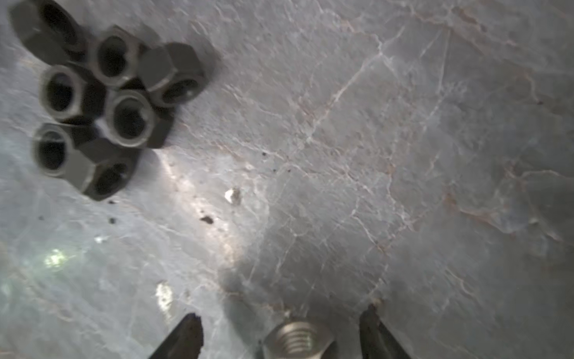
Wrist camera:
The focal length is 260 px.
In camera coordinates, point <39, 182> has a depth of 11.8 centimeters.
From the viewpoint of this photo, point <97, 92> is 10.5 centimeters away.
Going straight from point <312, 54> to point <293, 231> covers 6.3 centimeters.
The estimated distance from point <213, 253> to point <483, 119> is 11.0 centimeters.
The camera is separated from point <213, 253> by 10.9 centimeters.
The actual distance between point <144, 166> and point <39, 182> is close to 5.7 centimeters.
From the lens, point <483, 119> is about 9.4 centimeters away.
